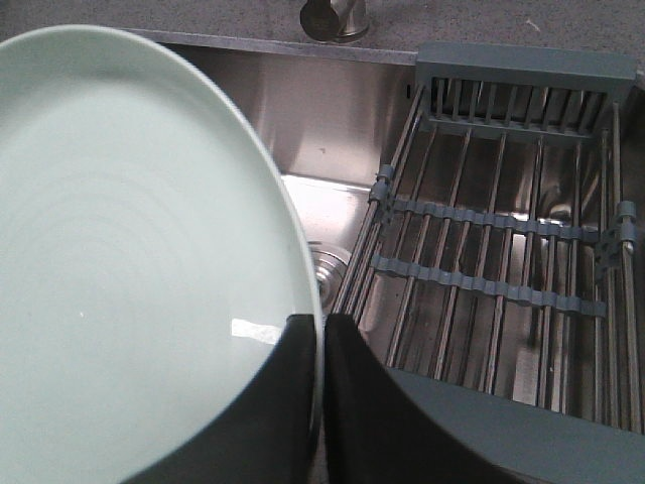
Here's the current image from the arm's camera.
Which is at a greater distance from the camera, pixel (x=585, y=127) or pixel (x=180, y=387)? -> Pixel (x=585, y=127)
How far is the drying rack near (x=504, y=243) from where the picture was taken? -> 466 millimetres
What's the distance between pixel (x=375, y=231) and the drying rack near (x=504, y=243)? -> 156 millimetres
Which is the more faraway one, pixel (x=342, y=170) or pixel (x=375, y=231)? -> Pixel (x=342, y=170)
What's the distance to pixel (x=241, y=70) from the camera position? -> 576 millimetres
Which is closer to where the photo was taken from, pixel (x=277, y=50) or pixel (x=534, y=46)? -> Pixel (x=534, y=46)
